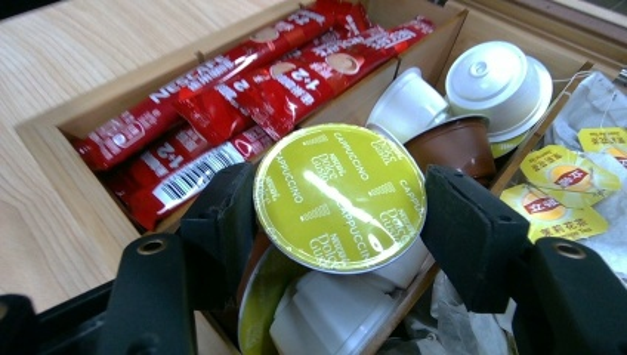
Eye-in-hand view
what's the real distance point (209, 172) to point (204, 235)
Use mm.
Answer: around 51 mm
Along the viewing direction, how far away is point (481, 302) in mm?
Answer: around 72 mm
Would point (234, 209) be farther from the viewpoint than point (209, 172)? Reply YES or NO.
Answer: NO
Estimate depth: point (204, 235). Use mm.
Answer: around 68 mm
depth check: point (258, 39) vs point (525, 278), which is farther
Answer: point (258, 39)
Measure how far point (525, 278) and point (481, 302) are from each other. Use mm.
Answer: around 12 mm
